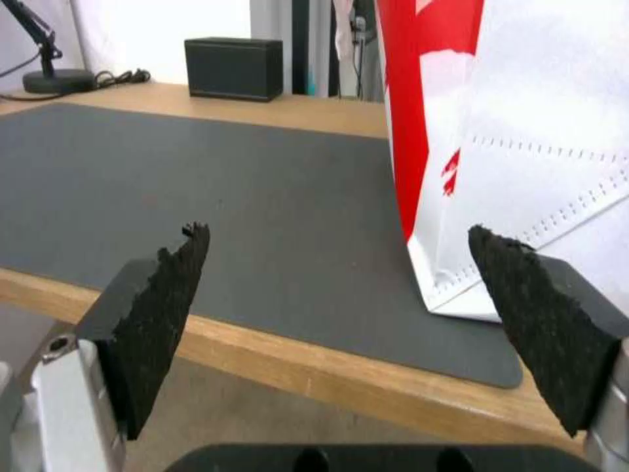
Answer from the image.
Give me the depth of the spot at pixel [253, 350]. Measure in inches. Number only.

9

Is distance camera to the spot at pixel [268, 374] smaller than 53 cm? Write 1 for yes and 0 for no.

1

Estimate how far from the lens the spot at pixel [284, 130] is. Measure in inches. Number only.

22

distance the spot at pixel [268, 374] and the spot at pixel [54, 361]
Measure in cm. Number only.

16

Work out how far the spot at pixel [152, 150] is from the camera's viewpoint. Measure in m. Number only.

0.47

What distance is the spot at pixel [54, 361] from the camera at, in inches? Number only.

3

